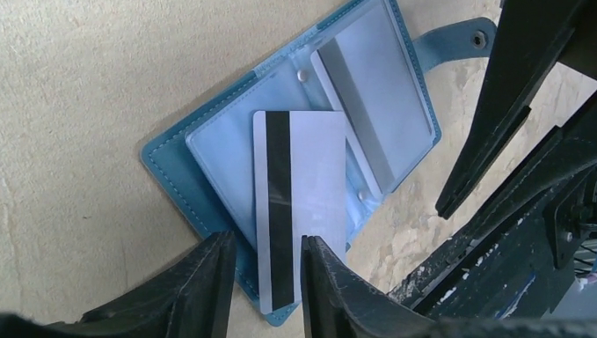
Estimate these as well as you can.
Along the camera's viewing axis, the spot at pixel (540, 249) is 0.362 m out.
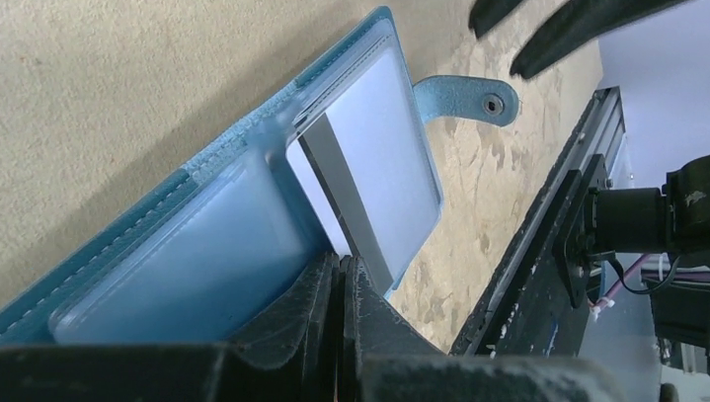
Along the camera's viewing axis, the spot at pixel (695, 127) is 0.586 m out.
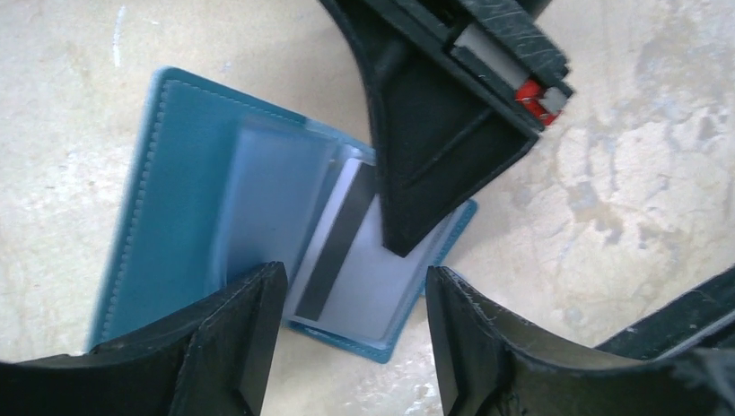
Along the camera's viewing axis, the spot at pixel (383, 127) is 0.147 m out.
